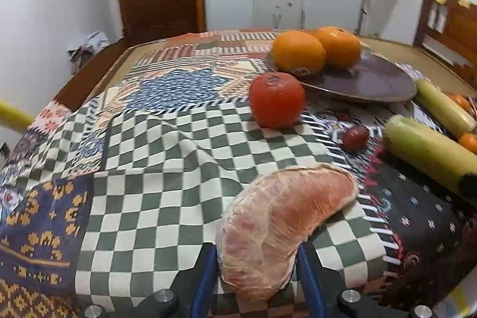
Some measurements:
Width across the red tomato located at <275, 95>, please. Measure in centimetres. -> 4.5 cm
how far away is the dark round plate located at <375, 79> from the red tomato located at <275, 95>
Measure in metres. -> 0.188 m
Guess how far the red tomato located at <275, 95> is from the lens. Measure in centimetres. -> 18.1 cm
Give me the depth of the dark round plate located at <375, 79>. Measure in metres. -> 0.280 m
